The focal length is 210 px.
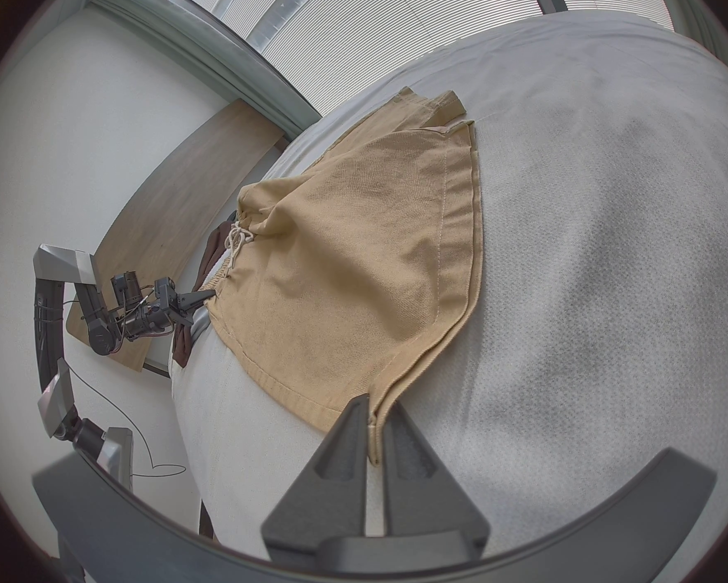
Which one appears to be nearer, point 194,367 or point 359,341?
point 359,341

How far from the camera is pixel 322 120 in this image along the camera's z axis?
2.976 feet

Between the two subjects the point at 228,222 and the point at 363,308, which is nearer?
the point at 363,308

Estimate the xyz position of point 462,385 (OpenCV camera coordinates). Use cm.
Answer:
(3.9, 3.8, 7.7)

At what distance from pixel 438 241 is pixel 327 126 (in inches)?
31.80

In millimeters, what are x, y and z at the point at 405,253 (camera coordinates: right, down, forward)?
(24, -22, 124)

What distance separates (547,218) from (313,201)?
16.2 centimetres

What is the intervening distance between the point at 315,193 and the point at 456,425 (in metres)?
0.183

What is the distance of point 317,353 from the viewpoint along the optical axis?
138 mm

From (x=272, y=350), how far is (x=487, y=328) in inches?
6.35

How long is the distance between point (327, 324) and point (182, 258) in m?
1.014

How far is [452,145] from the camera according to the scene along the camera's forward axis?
0.458 feet

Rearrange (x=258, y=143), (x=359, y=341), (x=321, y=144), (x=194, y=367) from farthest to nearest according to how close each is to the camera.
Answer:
(x=258, y=143)
(x=321, y=144)
(x=194, y=367)
(x=359, y=341)

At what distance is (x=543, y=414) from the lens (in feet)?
0.173

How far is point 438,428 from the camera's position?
0.246ft

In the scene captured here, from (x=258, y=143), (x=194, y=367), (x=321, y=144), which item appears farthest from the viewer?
(x=258, y=143)

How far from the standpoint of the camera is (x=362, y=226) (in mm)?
145

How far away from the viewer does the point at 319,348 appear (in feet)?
0.454

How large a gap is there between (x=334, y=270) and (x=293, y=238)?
0.092m

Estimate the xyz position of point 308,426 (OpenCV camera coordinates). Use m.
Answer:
(-0.035, 0.084, 0.119)

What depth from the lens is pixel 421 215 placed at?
131 mm

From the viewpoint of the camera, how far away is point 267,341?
0.182m

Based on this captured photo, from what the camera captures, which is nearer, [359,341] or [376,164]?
[359,341]
